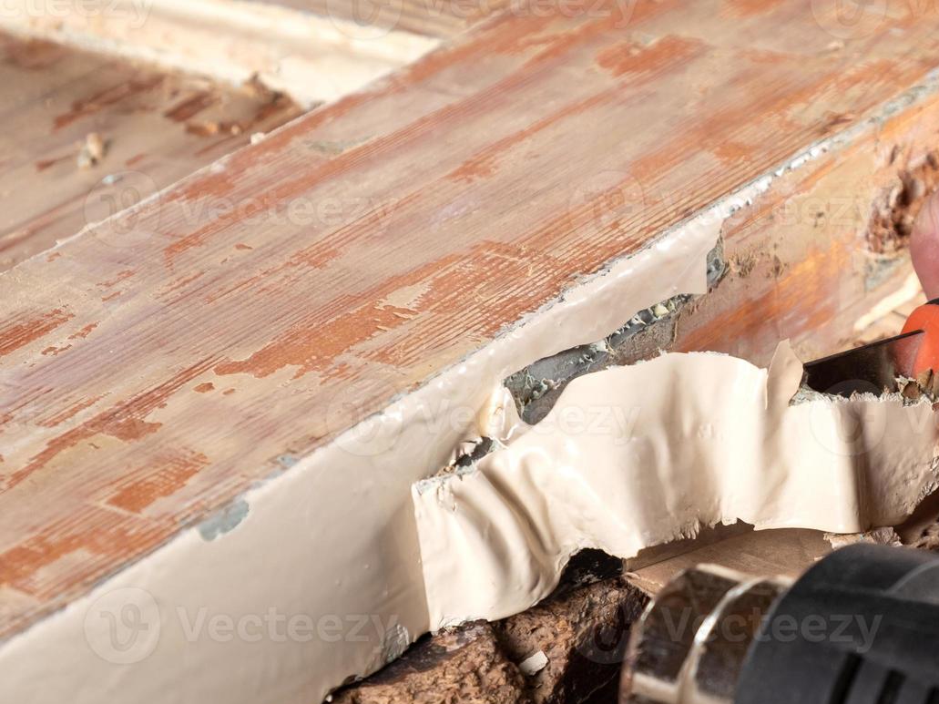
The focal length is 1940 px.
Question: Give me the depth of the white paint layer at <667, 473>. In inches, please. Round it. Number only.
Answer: 13

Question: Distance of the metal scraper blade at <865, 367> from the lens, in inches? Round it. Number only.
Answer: 13

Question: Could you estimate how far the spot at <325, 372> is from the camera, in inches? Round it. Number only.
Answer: 12

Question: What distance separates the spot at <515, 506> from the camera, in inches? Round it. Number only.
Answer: 12

